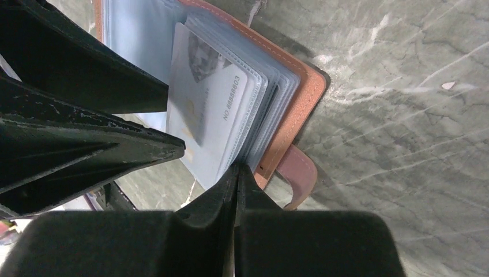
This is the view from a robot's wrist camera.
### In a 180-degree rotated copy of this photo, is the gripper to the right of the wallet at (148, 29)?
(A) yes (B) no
(B) no

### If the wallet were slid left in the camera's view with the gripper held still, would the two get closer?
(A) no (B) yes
(A) no

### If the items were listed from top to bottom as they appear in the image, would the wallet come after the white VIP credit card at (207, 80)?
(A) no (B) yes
(A) no

